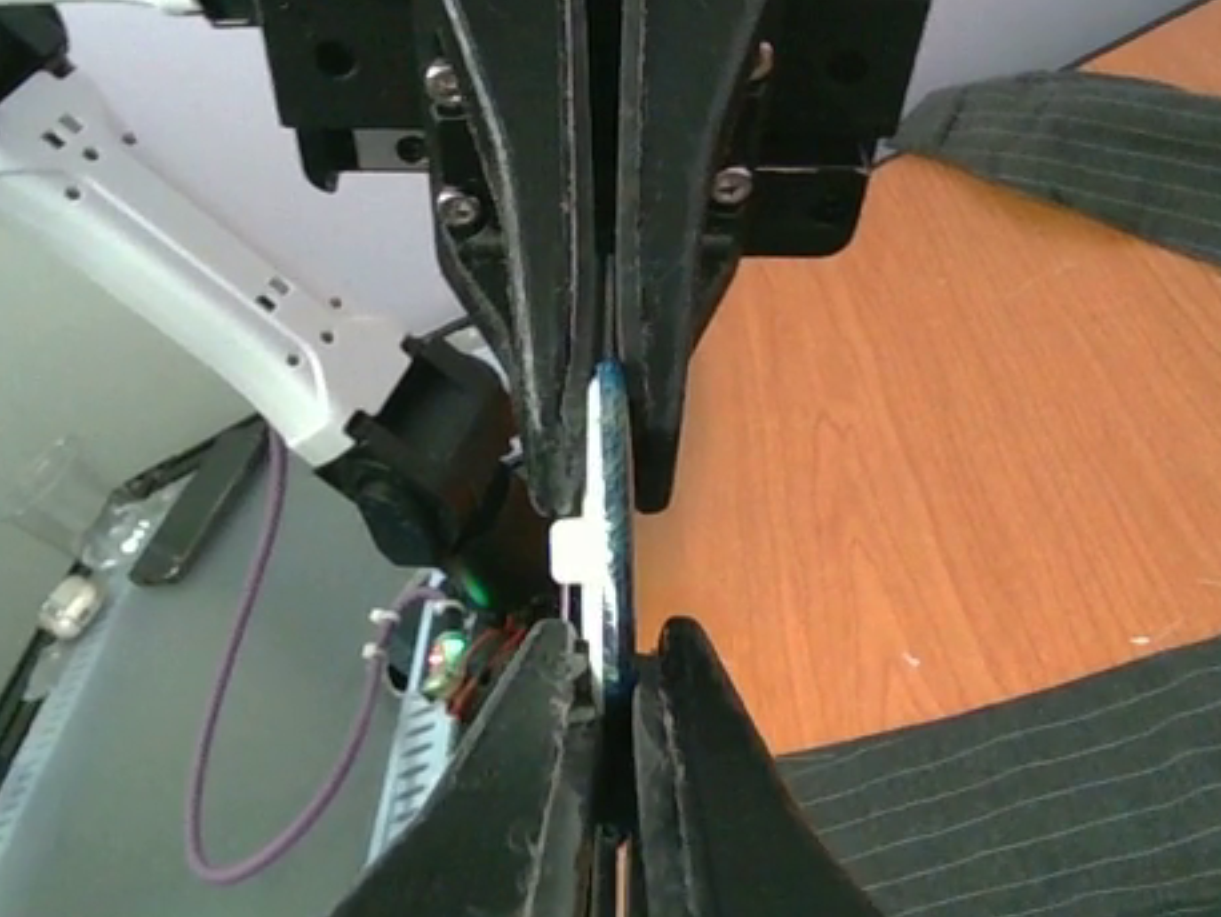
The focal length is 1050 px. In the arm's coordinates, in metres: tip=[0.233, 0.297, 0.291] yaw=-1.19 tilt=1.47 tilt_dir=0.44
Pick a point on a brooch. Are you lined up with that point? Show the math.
Brooch: pixel (611, 483)
Spot straight below the gripper: (620, 659)
Gap right in the image ≈ 0.007 m
Gap up in the image ≈ 0.007 m
Image right, in the arm's axes = (cos(yaw), sin(yaw)) = (cos(-1.19), sin(-1.19)) = (0.372, -0.928)
Image up, in the arm's axes = (-sin(yaw), cos(yaw)) = (0.928, 0.372)
Move = gap right × image right + gap up × image up = 0.007 × (0.372, -0.928) + 0.007 × (0.928, 0.372) = (0.009, -0.004) m
Target = tip + move = (0.233, 0.297) + (0.009, -0.004) = (0.242, 0.293) m
Distance to move = √(0.009² + (-0.004)²) = 0.010 m
Lined up (within 0.02 m)? 0.010 < 0.02, so yes
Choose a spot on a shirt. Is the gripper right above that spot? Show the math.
Shirt: pixel (1193, 790)
Spot straight below the gripper: (620, 659)
Gap right in the image ≈ 0.039 m
Gap up in the image ≈ 0.117 m (as if seen from straight overhead; perspective puts the point's pixel below the landing spot)
Image right, in the arm's axes = (cos(yaw), sin(yaw)) = (cos(-1.19), sin(-1.19)) = (0.372, -0.928)
Image up, in the arm's axes = (-sin(yaw), cos(yaw)) = (0.928, 0.372)
Move = gap right × image right + gap up × image up = 0.039 × (0.372, -0.928) + 0.117 × (0.928, 0.372) = (0.123, 0.007) m
Target = tip + move = (0.233, 0.297) + (0.123, 0.007) = (0.356, 0.304) m
Distance to move = √(0.123² + 0.007²) = 0.123 m
Lined up (within 0.02 m)? 0.123 ≥ 0.02, so no
